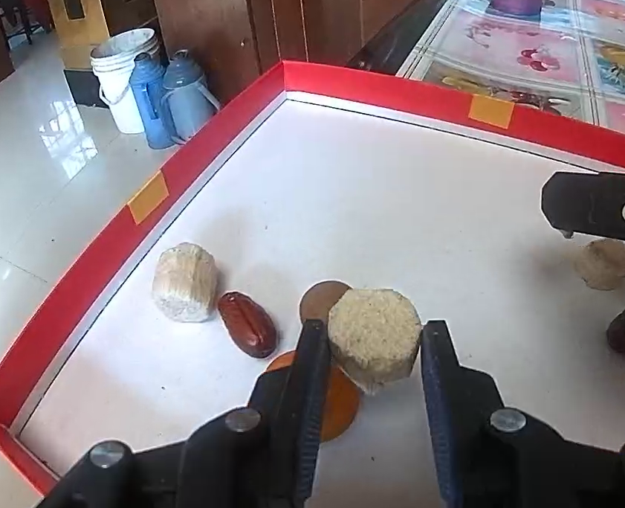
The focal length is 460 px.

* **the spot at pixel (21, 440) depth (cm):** 14.7
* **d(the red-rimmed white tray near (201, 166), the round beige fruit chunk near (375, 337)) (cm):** 15.2
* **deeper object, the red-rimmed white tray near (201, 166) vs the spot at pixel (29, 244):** spot at pixel (29, 244)
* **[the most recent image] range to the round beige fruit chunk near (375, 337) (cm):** 11.6
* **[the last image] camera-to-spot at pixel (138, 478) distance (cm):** 7.4
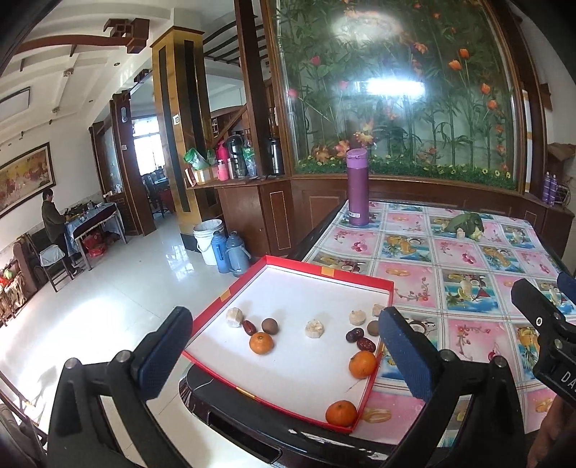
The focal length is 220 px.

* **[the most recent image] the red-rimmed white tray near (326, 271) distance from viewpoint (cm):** 40.3
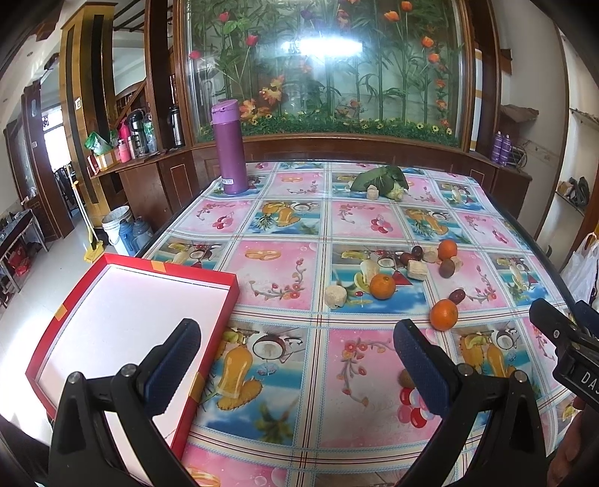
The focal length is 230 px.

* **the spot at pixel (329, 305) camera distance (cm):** 25.4
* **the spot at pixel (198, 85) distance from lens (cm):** 107.6
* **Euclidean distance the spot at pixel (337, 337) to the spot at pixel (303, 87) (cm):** 134.8
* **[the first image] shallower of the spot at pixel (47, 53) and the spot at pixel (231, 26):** spot at pixel (231, 26)
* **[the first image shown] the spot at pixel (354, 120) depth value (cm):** 26.7
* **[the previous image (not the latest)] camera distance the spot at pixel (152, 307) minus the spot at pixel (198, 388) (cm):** 128.7
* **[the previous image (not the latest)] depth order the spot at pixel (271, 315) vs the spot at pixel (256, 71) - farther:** spot at pixel (256, 71)
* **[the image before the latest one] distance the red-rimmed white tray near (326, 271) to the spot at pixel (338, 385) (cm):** 21.7
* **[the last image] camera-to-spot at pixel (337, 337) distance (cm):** 22.5
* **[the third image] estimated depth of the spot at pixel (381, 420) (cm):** 15.1
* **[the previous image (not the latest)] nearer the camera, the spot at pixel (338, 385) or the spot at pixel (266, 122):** spot at pixel (338, 385)
